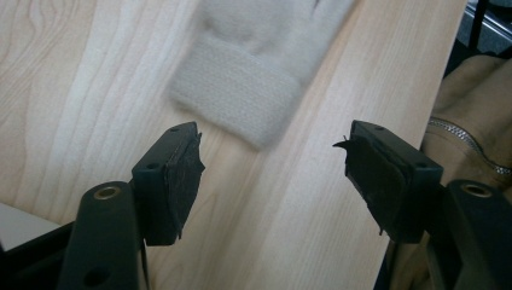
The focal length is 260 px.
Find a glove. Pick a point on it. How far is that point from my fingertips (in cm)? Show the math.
Where the fingertips would meet: pixel (267, 133), depth ≈ 10.8 cm
Glove: pixel (245, 71), depth ≈ 16.6 cm
Ahead = object depth - fingertip depth = 16.6 - 10.8 = 5.8 cm
Right of the fingertips ≈ -1.1 cm
Down from the fingertips ≈ -4.2 cm
Total distance = √(ahead² + right² + down²) = √(5.8² + (-1.1)² + (-4.2)²) = 7.2 cm
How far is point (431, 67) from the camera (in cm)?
20.7
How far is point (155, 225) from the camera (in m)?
0.076
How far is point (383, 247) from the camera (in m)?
0.183
